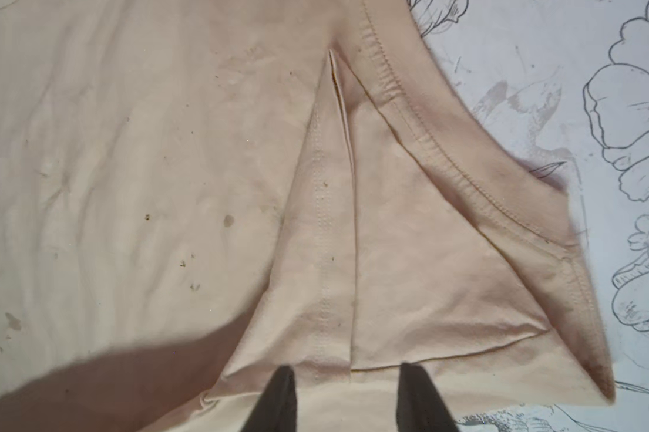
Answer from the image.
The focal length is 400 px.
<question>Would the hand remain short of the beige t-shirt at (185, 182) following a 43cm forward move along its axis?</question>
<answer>No</answer>
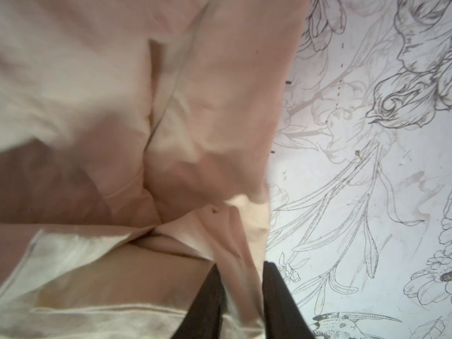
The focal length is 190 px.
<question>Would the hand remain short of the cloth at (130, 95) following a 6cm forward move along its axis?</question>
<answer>No</answer>
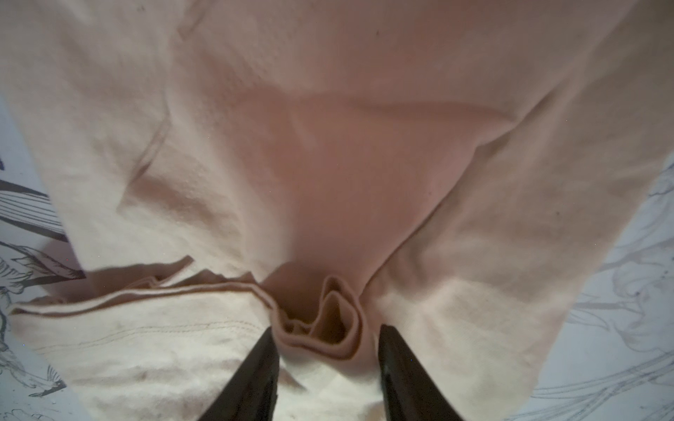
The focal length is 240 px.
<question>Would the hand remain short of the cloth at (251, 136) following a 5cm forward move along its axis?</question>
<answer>No</answer>
